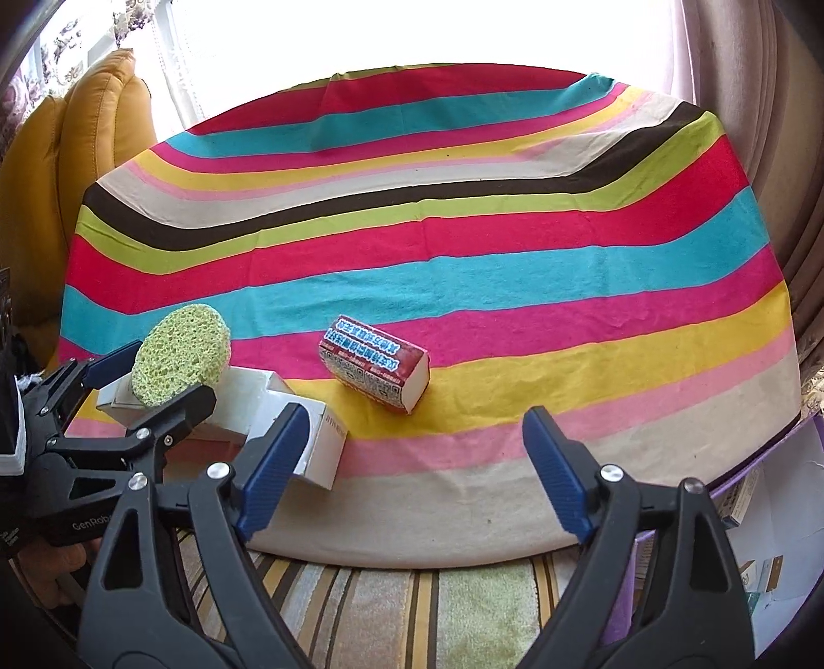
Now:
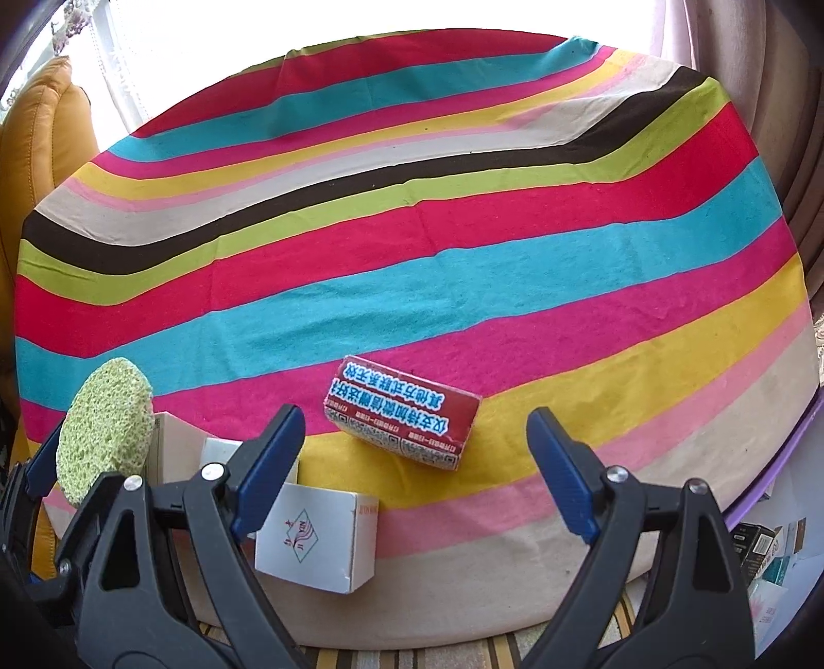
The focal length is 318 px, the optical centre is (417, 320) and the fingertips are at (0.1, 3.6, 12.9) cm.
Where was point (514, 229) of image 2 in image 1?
[499, 245]
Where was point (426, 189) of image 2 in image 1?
[434, 208]
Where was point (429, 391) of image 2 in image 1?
[390, 342]
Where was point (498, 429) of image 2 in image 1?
[450, 391]
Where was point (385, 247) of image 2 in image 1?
[391, 251]
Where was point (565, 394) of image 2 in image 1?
[510, 373]
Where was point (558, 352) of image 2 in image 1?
[512, 341]
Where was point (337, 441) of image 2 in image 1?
[326, 384]
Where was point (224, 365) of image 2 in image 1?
[252, 325]
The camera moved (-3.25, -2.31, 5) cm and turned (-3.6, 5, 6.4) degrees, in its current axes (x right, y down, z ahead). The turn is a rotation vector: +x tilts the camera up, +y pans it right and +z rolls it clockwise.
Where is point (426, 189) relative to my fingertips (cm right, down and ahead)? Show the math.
Match in image 1: (434, 208)
Lens distortion: small
With the camera's turn undone = (434, 208) rotated by (3.6, -5, -6.4) degrees = (392, 185)
Disparity in x = 392 − 426 = -34 px
Pixels from centre = 392 − 417 = -25 px
Depth = (focal length × move right − pixels from centre × move ahead) ÷ disparity = (318 × (-3.25) − (-25) × 5) ÷ (-34) = (-1033.5 − (-125)) ÷ (-34) = -908.5 ÷ (-34) = 26.7 cm
Right of the camera ≈ 0.8 cm
Down from the camera ≈ -11.6 cm
Offset = (right, down, depth) − fingertips = (0.8, -11.6, 26.7) − (0.1, 3.6, 12.9) = (0.7, -15.2, 13.8) cm
If I closed now, would that point be between the fingertips? no
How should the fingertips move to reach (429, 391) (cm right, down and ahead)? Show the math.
Match in image 1: (390, 342)
Lens distortion: small
With the camera's turn undone = (390, 342) rotated by (3.6, -5, -6.4) degrees = (363, 327)
Disparity in x = 363 − 429 = -66 px
Pixels from centre = 363 − 417 = -54 px
Depth = (focal length × move right − pixels from centre × move ahead) ÷ disparity = (318 × (-3.25) − (-54) × 5) ÷ (-66) = (-1033.5 − (-270)) ÷ (-66) = -763.5 ÷ (-66) = 11.6 cm
Right of the camera = (x − centre x) × depth ÷ focal length = (429 − 417) × 11.6 ÷ 318 = 0.4 cm
Down from the camera = (y − centre y) × depth ÷ focal length = (391 − 320) × 11.6 ÷ 318 = 2.6 cm
Offset = (right, down, depth) − fingertips = (0.4, 2.6, 11.6) − (0.1, 3.6, 12.9) = (0.3, -1.0, -1.3) cm
If I closed now, would that point be between the fingertips? maybe
